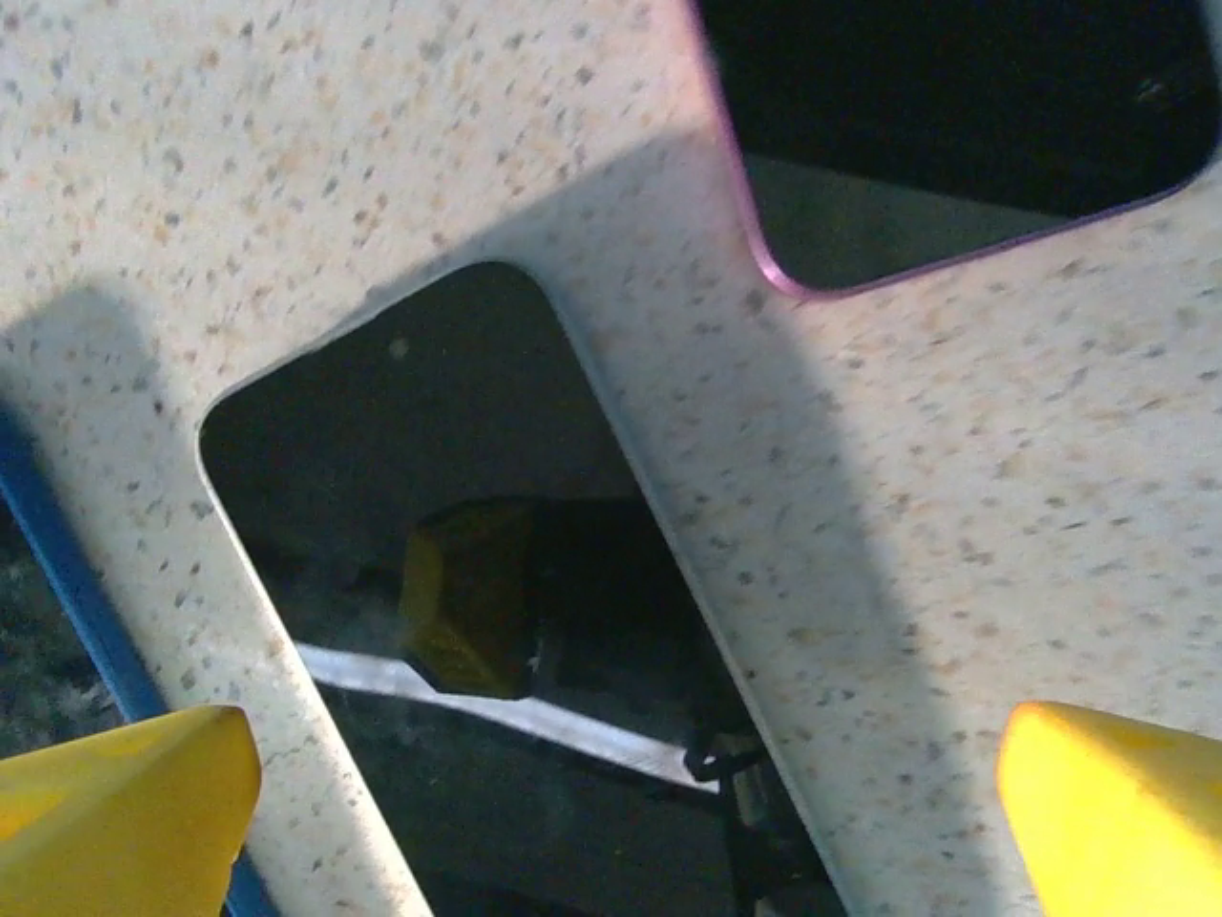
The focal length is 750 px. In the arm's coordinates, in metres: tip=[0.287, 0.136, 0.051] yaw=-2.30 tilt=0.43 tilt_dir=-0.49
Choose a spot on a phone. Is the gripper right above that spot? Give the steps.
Phone: at (905, 134)
Spot straight below the gripper: (648, 654)
Gap right in the image ~ 0.042 m
Gap up in the image ~ 0.084 m
Image right, in the arm's axes = (cos(yaw), sin(yaw)) = (cos(-2.30), sin(-2.30)) = (-0.666, -0.746)
Image up, in the arm's axes = (-sin(yaw), cos(yaw)) = (0.746, -0.666)
Move = gap right * image right + gap up * image up = 0.042 * (-0.666, -0.746) + 0.084 * (0.746, -0.666) = (0.035, -0.087) m
Target = tip + move = (0.287, 0.136) + (0.035, -0.087) = (0.322, 0.049) m
Distance to move = sqrt(0.035**2 + (-0.087)**2) = 0.094 m
Lined up (within 0.02 m)? 0.094 >= 0.02, so no
